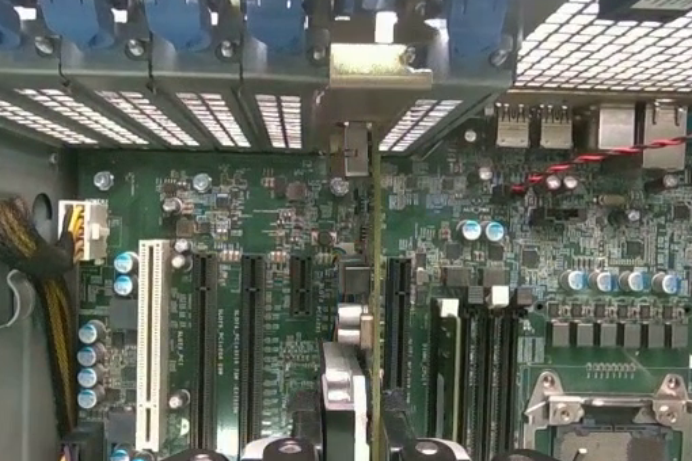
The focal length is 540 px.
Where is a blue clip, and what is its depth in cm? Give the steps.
Position in the image: (175, 6)
Edge pixels: (145, 12), (205, 3)
Apparent span = √((205 - 145)² + (12 - 3)²) = 61 px
Physical span ≈ 1.2 cm
Depth = focal length · physical span / apparent span = 540 · 1.2 / 61 = 10.6 cm
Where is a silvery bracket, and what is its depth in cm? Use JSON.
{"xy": [380, 83], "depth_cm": 12.0}
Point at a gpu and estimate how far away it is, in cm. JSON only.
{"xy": [345, 414], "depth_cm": 13.2}
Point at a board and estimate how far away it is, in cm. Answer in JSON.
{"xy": [276, 224], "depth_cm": 22.8}
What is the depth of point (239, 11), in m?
0.118
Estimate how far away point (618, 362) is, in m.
0.231
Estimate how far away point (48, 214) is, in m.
0.216
